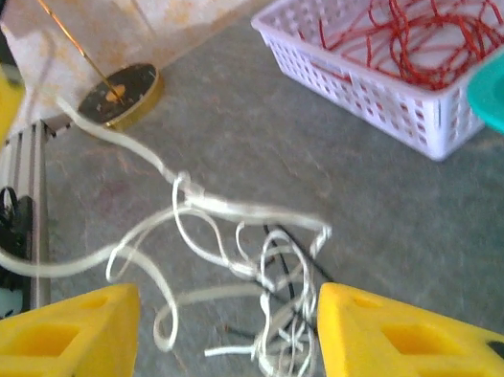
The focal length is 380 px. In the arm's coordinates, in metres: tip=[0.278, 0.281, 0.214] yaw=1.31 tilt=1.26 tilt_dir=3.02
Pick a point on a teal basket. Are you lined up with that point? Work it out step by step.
Teal basket: at (499, 87)
Going straight down, the gripper lands: below the image
Offset right in the image ≈ 0.134 m
Offset up in the image ≈ 0.145 m
Image right, in the arm's axes = (cos(yaw), sin(yaw)) = (cos(1.31), sin(1.31)) = (0.258, 0.966)
Image up, in the arm's axes = (-sin(yaw), cos(yaw)) = (-0.966, 0.258)
Move = offset right · image right + offset up · image up = 0.134 · (0.258, 0.966) + 0.145 · (-0.966, 0.258) = (-0.105, 0.167) m
Target = tip + move = (0.278, 0.281) + (-0.105, 0.167) = (0.173, 0.448) m
Length of the move = √((-0.105)² + 0.167²) = 0.197 m
Lined up (within 0.02 m)? 0.197 ≥ 0.02, so no
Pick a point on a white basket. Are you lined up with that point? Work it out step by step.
White basket: at (433, 122)
Going straight down, the gripper lands: below the image
Offset right in the image ≈ 0.107 m
Offset up in the image ≈ 0.177 m
Image right, in the arm's axes = (cos(yaw), sin(yaw)) = (cos(1.31), sin(1.31)) = (0.258, 0.966)
Image up, in the arm's axes = (-sin(yaw), cos(yaw)) = (-0.966, 0.258)
Move = offset right · image right + offset up · image up = 0.107 · (0.258, 0.966) + 0.177 · (-0.966, 0.258) = (-0.143, 0.149) m
Target = tip + move = (0.278, 0.281) + (-0.143, 0.149) = (0.135, 0.430) m
Length of the move = √((-0.143)² + 0.149²) = 0.207 m
Lined up (within 0.02 m)? 0.207 ≥ 0.02, so no
